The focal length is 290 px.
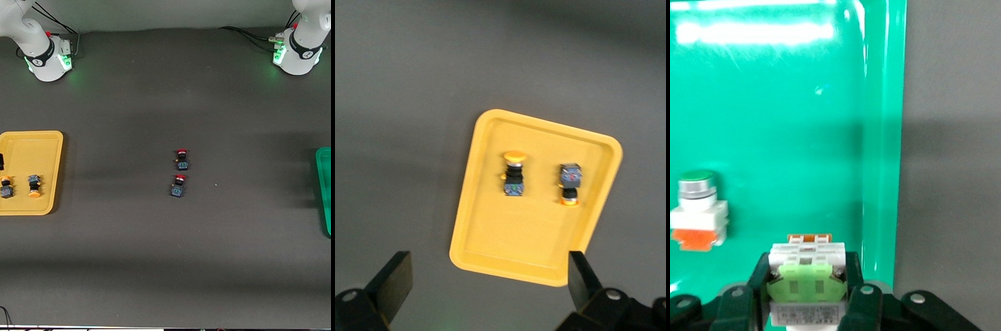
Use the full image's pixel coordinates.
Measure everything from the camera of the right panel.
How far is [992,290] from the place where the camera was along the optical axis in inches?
11.13

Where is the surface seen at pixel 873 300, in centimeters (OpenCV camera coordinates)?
(1.5, 5.1, 10.9)

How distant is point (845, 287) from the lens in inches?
5.15

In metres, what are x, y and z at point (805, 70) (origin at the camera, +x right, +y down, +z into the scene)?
(-0.024, -0.073, 0.225)

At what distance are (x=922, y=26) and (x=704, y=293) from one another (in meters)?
0.31

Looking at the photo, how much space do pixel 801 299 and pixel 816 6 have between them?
7.68 inches

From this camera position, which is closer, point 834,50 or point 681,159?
point 834,50

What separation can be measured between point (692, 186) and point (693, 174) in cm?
1.5

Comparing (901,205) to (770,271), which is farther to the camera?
(901,205)

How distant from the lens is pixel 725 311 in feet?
0.33

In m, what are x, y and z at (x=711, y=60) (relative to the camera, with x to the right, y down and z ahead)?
(-0.096, -0.081, 0.224)

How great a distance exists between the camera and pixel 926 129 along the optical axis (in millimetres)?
238

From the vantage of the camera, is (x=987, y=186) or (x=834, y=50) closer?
(x=834, y=50)

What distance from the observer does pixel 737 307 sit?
4.13 inches

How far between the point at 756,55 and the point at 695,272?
215mm

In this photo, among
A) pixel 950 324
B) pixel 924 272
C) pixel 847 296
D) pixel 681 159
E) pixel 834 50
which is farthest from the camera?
pixel 924 272

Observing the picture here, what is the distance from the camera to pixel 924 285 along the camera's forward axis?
28.2 centimetres

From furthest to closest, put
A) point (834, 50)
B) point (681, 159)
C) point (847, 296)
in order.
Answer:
point (681, 159)
point (834, 50)
point (847, 296)

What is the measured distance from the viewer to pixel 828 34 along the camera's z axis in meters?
0.22

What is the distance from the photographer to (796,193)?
255 millimetres

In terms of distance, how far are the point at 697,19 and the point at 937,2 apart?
0.581 ft

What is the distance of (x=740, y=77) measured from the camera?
22.7 centimetres

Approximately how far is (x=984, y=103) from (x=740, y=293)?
0.722ft
